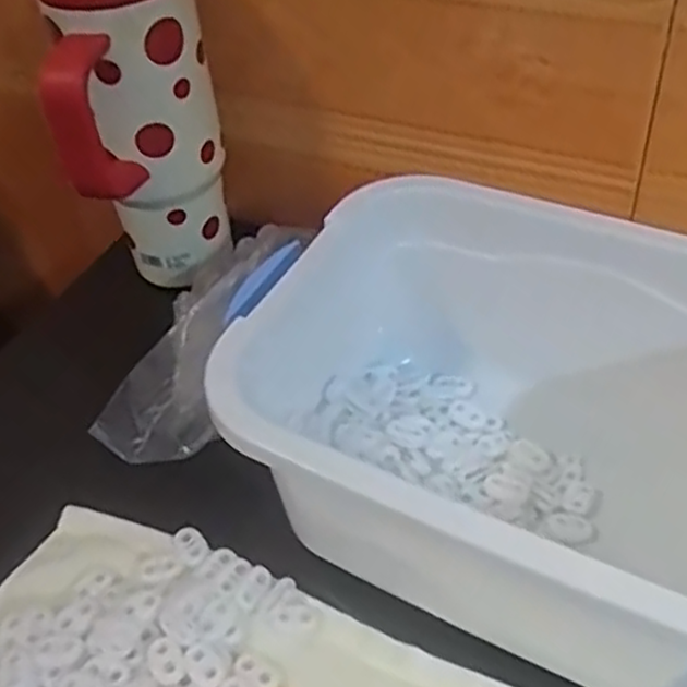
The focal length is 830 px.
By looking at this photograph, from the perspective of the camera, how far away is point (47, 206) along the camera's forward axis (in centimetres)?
68.4

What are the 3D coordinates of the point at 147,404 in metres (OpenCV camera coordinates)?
(-0.097, 0.030, 0.410)

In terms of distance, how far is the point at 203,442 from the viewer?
1.469ft

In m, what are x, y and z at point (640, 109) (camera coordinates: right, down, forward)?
(0.154, -0.122, 0.427)

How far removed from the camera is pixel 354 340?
18.44 inches

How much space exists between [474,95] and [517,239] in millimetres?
98

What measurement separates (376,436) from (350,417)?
19 mm

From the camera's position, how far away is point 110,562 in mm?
424

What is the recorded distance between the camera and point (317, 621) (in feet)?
1.30

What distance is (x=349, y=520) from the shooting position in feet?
1.30

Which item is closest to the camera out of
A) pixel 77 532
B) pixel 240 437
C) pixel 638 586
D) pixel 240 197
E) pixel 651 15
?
pixel 638 586

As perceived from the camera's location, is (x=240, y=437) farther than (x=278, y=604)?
No

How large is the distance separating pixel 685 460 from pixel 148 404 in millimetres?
275

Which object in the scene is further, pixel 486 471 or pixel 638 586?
pixel 486 471

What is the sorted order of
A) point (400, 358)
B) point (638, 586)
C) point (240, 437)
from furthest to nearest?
point (400, 358) → point (240, 437) → point (638, 586)

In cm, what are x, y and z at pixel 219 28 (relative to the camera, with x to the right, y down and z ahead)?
(-7.5, -19.1, 49.3)

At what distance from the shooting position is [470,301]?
472 millimetres

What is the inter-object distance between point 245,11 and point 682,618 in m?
0.40

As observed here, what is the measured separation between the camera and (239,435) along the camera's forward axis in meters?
0.35

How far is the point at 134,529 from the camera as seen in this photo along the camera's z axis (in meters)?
0.45

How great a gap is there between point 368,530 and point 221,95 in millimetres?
289

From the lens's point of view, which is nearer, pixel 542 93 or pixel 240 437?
pixel 240 437

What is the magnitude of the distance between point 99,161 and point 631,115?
0.967ft
